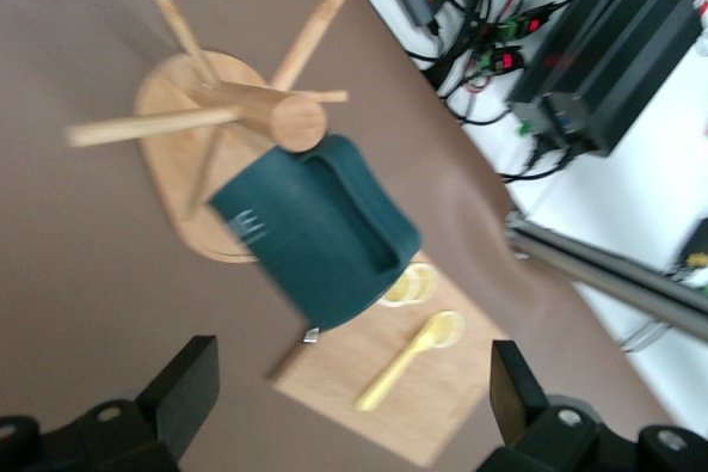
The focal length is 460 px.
(1) What is the two-direction offset between the gripper axis and the teal cup?
Solution: Move the gripper 22 mm to the left and 47 mm up.
(2) How much approach distance remains between the fingertips and the teal cup?
Solution: It's 49 mm.
